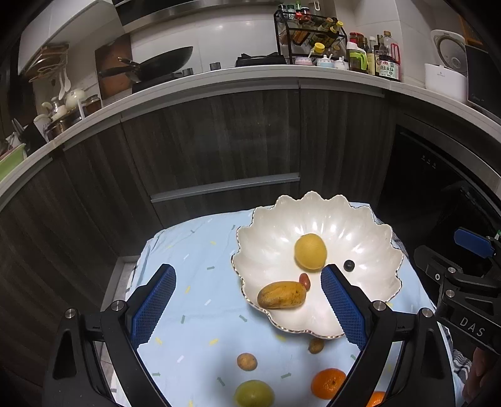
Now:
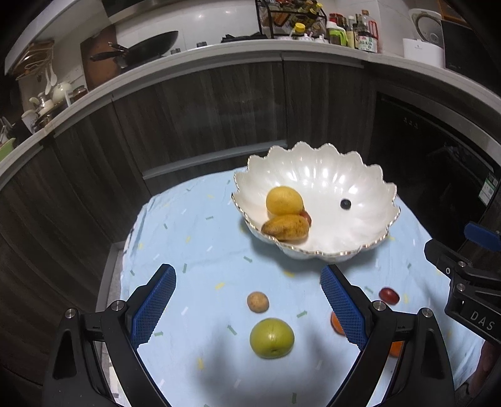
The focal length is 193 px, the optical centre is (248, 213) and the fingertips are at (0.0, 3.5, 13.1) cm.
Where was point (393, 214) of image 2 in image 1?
[394, 288]
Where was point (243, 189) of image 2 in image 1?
[245, 246]
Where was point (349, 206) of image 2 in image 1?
[352, 267]
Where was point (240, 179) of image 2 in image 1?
[243, 234]
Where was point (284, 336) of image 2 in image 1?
[264, 398]
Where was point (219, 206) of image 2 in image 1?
[221, 255]
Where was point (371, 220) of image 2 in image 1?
[373, 286]
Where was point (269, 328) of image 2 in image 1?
[252, 390]
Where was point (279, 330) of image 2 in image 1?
[261, 393]
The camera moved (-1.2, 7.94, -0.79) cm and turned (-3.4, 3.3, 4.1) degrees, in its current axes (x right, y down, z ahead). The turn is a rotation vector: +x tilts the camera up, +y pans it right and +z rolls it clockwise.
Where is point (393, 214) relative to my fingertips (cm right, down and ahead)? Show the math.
Same point in image 1: (394, 288)
Lens distortion: too large to triangulate
Estimated depth ≈ 22.9 cm
Right of the camera ≈ 21.7 cm
Down from the camera ≈ 0.2 cm
Offset = (right, down, depth) - fingertips = (21.7, 0.2, 22.9) - (0.0, 3.5, 13.1) = (21.7, -3.3, 9.8) cm
Between the fingers? no
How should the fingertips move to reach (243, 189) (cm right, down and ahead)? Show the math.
Same point in image 1: (245, 246)
Lens distortion: small
Without the rotation = (245, 246) rotated by (3.4, -3.3, -4.1) degrees = (236, 235)
Shift in y = 235 - 189 = 46 px
Pixels from centre = 235 - 213 = 22 px
Depth = (focal length · move down - pixels from centre · move ahead) / shift = (193 · 7.94 - 22 · (-0.79)) / 46 = (1532.42 - (-17.38)) / 46 = 1549.8 / 46 = 33.7 cm
Right of the camera = (x - centre x) · depth / focal length = (243 - 248) · 33.7 / 193 = -0.9 cm
Down from the camera = (y - centre y) · depth / focal length = (189 - 213) · 33.7 / 193 = -4.2 cm
Offset = (right, down, depth) - fingertips = (-0.9, -4.2, 33.7) - (0.0, 3.5, 13.1) = (-0.9, -7.7, 20.6) cm
Between the fingers? no
